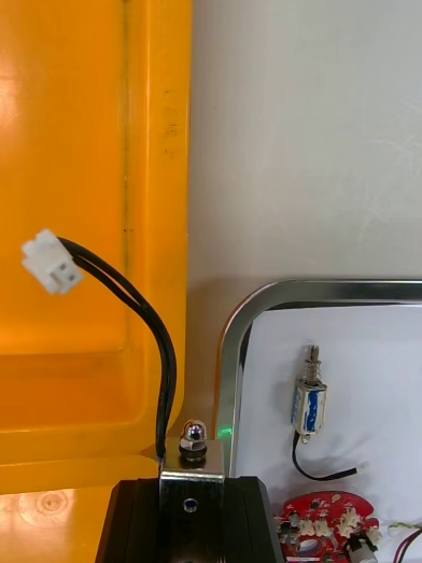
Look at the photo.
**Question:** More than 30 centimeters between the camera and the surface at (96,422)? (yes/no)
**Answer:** no

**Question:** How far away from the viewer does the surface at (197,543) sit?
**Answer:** 9.1 centimeters

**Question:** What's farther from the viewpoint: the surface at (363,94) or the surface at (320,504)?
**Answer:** the surface at (320,504)

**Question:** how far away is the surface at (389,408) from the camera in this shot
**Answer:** 27.9 centimeters

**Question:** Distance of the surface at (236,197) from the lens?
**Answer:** 22.8 centimeters

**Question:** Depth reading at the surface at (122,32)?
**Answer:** 19.7 centimeters

